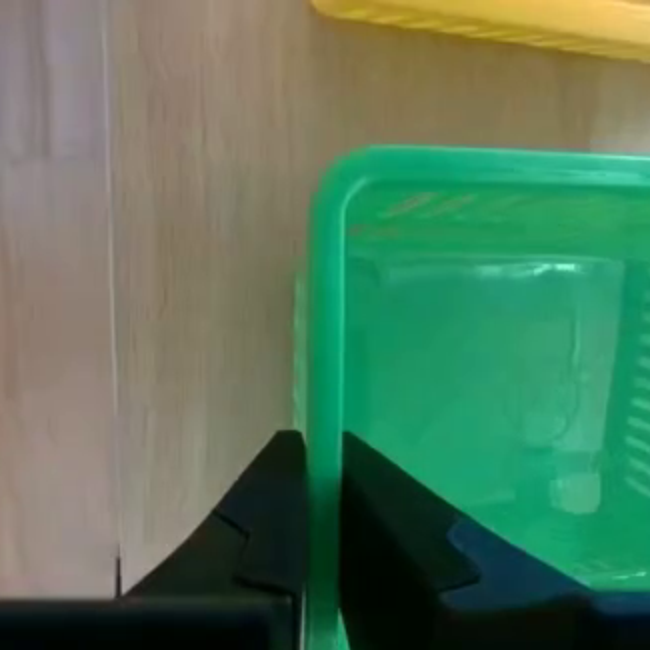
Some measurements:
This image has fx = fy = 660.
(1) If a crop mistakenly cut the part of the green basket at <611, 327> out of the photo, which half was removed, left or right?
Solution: Right.
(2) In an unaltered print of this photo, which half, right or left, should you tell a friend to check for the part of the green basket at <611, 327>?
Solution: Right.
